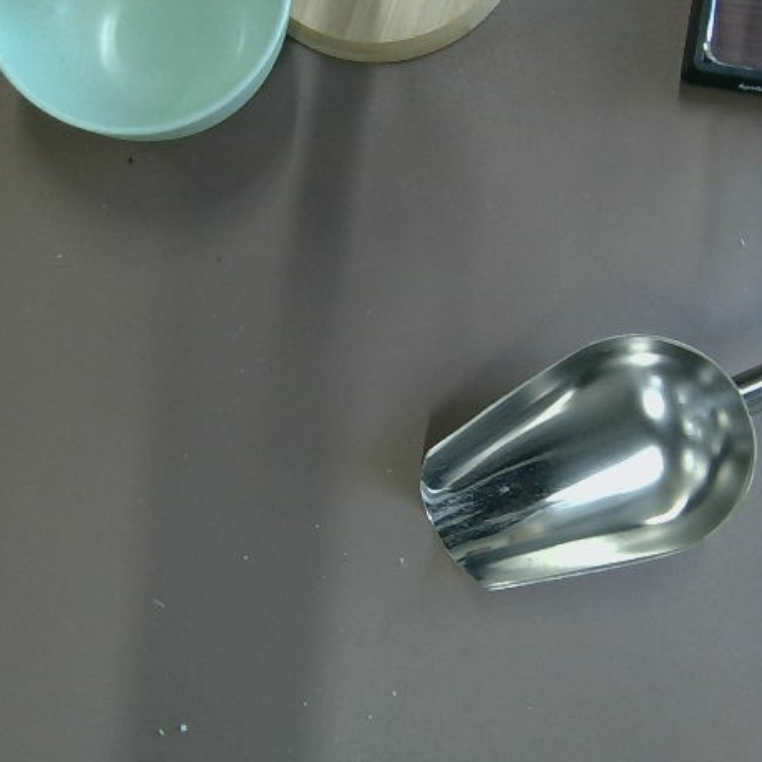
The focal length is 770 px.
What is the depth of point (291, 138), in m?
0.375
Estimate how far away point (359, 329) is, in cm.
37.2
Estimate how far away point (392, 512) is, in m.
0.370
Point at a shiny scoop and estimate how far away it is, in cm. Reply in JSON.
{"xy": [616, 455], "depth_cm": 34.7}
